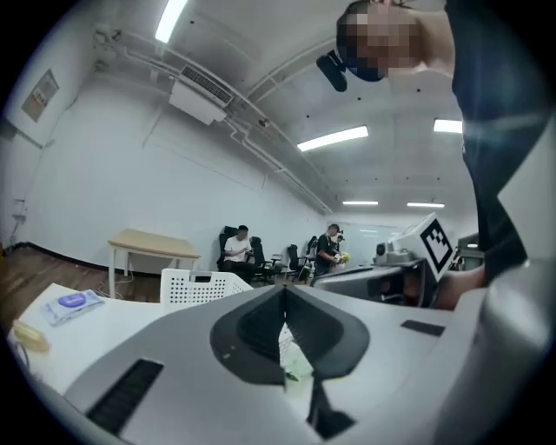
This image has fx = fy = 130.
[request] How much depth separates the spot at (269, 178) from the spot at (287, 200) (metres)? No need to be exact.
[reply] 0.6 metres.
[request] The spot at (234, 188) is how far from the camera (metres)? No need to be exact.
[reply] 2.7 metres.
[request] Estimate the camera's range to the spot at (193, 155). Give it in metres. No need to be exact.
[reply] 2.0 metres.
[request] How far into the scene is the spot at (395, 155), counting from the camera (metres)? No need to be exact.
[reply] 2.5 metres.
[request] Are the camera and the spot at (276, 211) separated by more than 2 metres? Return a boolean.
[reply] True
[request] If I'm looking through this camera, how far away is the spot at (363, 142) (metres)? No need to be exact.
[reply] 2.5 metres.
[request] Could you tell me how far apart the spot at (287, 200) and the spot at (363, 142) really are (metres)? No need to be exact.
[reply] 2.6 metres.
